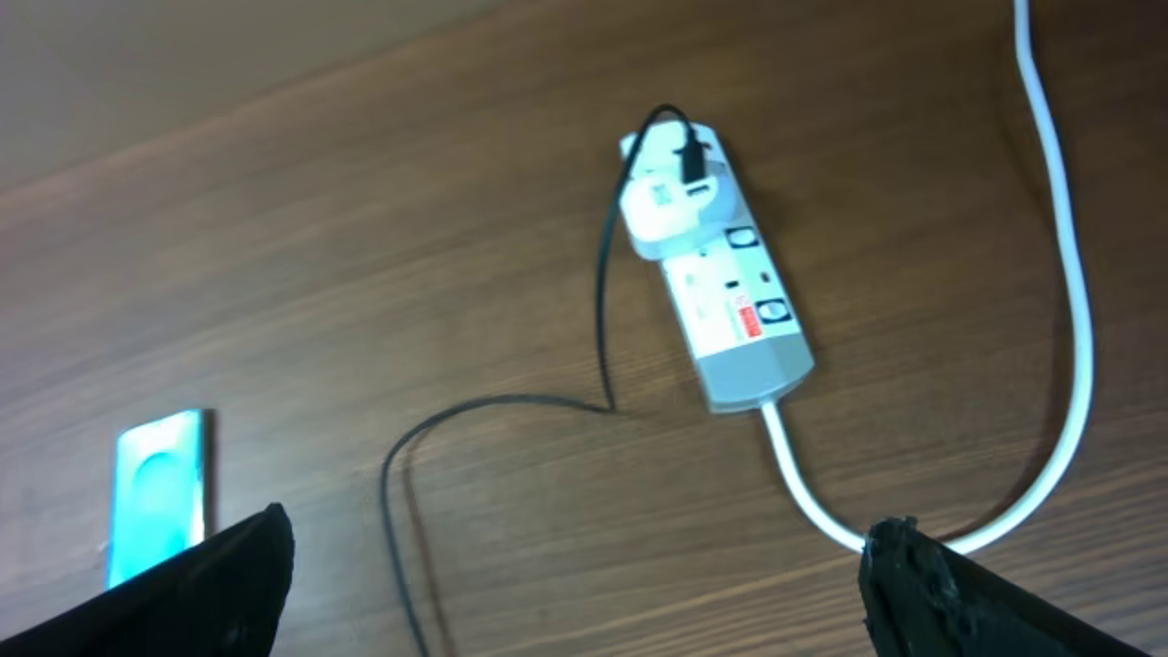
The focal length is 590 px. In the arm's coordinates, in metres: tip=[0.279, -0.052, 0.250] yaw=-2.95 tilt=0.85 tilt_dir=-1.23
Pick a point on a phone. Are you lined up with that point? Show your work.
Phone: at (159, 495)
Where the gripper would land if lowered vertically: (655, 571)
Error right in the picture ≈ -0.338 m
Error up in the picture ≈ 0.045 m
Picture right, in the arm's axes = (cos(yaw), sin(yaw)) = (cos(-2.95), sin(-2.95)) = (-0.982, -0.190)
Picture up, in the arm's axes = (-sin(yaw), cos(yaw)) = (0.190, -0.982)
Move = error right × picture right + error up × picture up = -0.338 × (-0.982, -0.190) + 0.045 × (0.190, -0.982) = (0.340, 0.020) m
Target = tip + move = (0.279, -0.052) + (0.340, 0.020) = (0.619, -0.032) m
Length of the move = √(0.340² + 0.020²) = 0.341 m
Lined up (within 0.02 m)? 0.341 ≥ 0.02, so no
